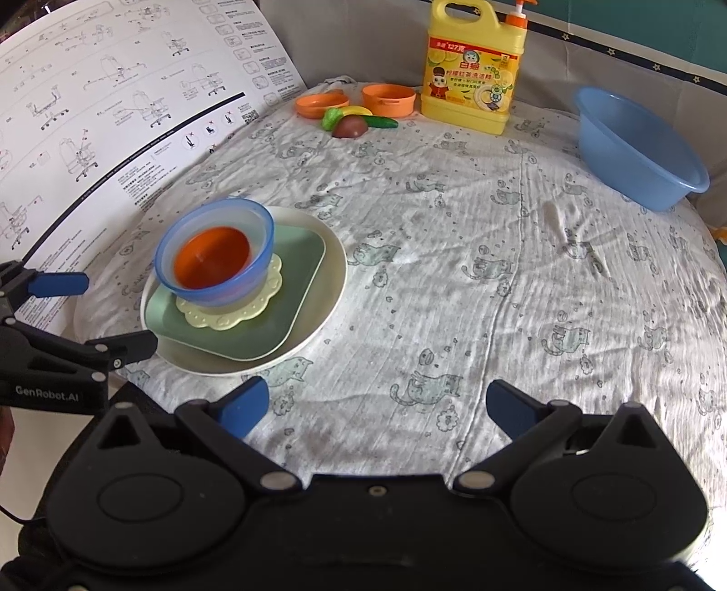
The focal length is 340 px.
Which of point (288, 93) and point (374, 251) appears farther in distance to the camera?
point (288, 93)

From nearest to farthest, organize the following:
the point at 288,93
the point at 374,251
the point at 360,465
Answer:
the point at 360,465 → the point at 374,251 → the point at 288,93

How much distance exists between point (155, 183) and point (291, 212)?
282 millimetres

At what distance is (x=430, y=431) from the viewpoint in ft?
0.68

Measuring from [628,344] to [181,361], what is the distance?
1.252 ft

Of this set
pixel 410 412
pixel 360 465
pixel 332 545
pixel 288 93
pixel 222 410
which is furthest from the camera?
pixel 288 93

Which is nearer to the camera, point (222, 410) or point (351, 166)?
point (222, 410)

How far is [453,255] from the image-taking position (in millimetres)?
308

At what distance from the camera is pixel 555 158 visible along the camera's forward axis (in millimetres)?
439

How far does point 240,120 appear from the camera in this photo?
530 millimetres

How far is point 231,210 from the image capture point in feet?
0.86

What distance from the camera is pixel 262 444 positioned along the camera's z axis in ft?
0.63

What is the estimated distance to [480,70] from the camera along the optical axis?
40.4cm

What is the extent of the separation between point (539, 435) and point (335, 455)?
5.86 inches

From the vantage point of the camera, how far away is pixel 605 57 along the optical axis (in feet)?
1.27

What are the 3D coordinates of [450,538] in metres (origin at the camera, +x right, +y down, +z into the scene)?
(0.011, 0.037, 0.042)

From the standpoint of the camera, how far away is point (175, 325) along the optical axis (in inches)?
9.62

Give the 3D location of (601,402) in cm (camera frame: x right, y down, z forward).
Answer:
(18.1, 8.2, 21.9)

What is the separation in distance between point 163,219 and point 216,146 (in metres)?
0.21

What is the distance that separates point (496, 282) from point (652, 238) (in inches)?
11.45

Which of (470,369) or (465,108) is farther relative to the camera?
(465,108)

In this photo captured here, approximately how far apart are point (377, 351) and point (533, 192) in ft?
0.99

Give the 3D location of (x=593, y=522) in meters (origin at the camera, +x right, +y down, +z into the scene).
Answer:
(0.036, 0.037, 0.038)
